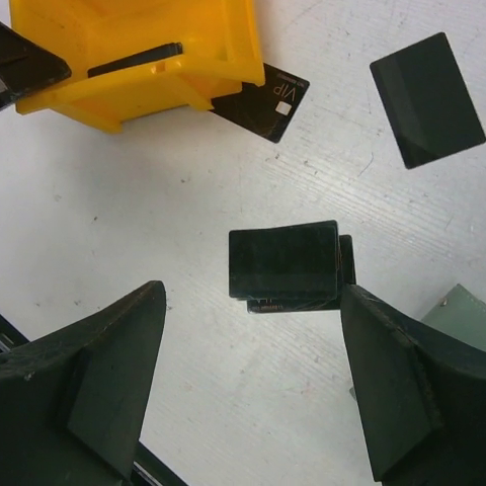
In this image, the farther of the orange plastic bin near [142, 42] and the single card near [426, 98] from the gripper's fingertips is the orange plastic bin.
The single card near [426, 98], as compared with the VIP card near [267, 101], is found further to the right in the image.
